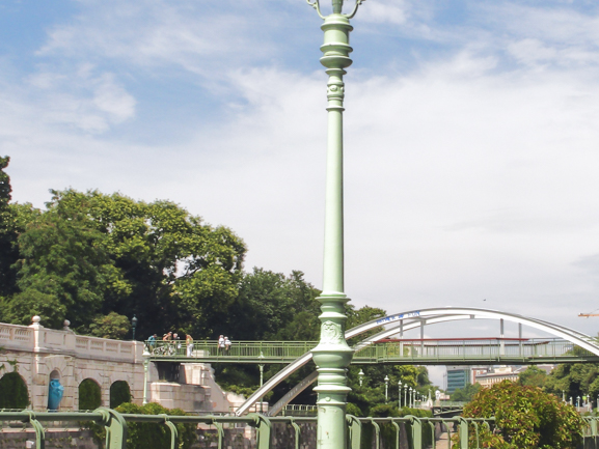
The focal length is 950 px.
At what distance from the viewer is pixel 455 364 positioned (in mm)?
74458

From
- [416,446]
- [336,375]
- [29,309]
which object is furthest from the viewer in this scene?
[29,309]

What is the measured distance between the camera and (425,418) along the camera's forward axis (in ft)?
51.3

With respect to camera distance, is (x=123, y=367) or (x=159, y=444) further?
(x=123, y=367)

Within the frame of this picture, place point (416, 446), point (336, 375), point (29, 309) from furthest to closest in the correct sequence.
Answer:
1. point (29, 309)
2. point (416, 446)
3. point (336, 375)

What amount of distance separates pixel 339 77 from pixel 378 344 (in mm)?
70401

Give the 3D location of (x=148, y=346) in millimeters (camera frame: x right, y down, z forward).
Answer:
(-11420, 9347, 74296)

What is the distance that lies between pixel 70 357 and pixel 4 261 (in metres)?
16.6

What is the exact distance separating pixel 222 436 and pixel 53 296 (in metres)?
62.7

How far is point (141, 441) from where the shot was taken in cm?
967

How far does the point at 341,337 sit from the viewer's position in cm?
876

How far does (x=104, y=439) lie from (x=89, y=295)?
68175 mm

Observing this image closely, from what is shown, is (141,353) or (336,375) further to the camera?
(141,353)

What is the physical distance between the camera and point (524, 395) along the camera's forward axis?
61.8 ft

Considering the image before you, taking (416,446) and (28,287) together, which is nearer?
(416,446)

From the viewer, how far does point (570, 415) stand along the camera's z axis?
19.7 m

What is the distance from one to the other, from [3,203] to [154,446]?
6593 cm

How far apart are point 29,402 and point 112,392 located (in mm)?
15212

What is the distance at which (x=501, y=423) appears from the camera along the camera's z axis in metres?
18.4

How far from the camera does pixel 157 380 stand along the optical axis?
7619 centimetres

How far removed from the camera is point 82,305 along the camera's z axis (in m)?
75.8

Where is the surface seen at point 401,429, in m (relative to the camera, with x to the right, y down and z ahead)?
(1.54, 3.11, 14.40)

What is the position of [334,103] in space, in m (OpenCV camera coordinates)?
(0.34, -1.15, 9.04)
